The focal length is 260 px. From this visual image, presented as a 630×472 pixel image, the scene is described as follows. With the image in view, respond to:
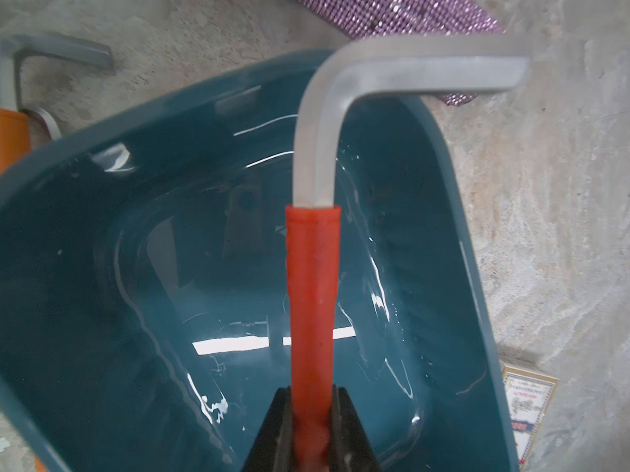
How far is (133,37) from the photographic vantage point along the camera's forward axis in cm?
12.4

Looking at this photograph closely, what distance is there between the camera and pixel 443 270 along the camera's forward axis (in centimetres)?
12.5

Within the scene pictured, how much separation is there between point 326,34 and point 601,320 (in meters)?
0.309

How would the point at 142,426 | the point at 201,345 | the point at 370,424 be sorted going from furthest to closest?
the point at 370,424
the point at 201,345
the point at 142,426

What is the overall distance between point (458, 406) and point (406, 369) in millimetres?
38

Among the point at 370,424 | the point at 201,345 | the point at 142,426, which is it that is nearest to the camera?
the point at 142,426

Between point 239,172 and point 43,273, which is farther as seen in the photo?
point 239,172

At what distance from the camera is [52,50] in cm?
11.8

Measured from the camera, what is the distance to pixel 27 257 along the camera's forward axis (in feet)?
0.288

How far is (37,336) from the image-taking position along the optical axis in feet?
0.286

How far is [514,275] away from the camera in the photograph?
0.197 meters

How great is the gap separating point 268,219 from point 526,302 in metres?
0.209

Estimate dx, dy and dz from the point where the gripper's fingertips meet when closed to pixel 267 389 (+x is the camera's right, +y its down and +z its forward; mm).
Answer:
(-31, 38, 70)

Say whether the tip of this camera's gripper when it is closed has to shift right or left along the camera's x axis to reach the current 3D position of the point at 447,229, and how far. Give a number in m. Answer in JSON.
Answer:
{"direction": "right", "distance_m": 0.056}

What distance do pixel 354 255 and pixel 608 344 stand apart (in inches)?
10.38

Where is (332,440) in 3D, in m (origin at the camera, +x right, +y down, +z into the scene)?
(0.004, 0.044, 0.059)

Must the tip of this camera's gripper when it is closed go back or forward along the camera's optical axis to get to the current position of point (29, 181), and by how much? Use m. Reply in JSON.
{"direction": "back", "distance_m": 0.021}

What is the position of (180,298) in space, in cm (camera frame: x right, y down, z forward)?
(-7.3, 3.2, 14.3)

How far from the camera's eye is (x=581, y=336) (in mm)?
223

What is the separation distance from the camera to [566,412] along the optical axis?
0.769 ft

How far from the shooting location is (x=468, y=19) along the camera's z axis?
0.504ft

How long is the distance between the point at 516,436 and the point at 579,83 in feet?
0.847

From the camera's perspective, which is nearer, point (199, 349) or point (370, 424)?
point (199, 349)

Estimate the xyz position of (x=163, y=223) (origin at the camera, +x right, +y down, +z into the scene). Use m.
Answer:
(-0.077, -0.006, 0.136)

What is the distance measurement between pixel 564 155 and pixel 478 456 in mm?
198

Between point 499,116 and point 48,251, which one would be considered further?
point 499,116

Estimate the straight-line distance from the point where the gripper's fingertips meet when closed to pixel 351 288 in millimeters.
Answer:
78
